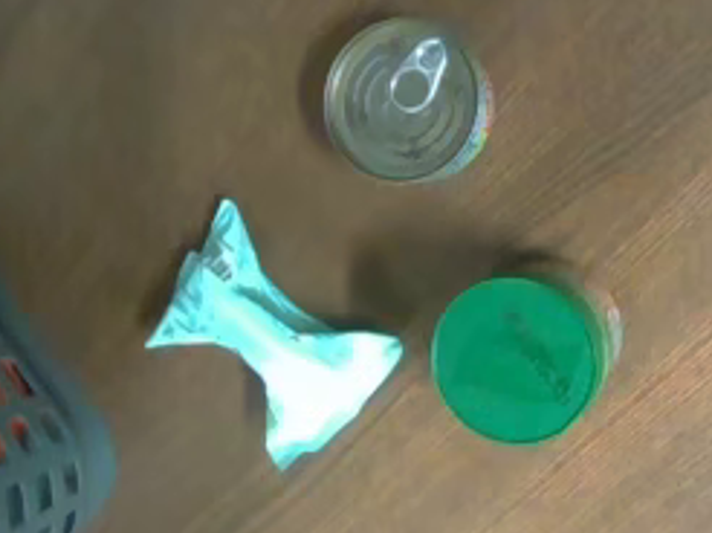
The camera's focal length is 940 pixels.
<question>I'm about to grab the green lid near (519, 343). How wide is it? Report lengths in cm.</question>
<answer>6.8</answer>
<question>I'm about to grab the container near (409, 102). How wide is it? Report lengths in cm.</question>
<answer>7.8</answer>
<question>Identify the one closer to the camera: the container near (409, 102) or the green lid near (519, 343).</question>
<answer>green lid</answer>
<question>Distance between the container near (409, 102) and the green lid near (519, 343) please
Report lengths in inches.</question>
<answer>5.0</answer>
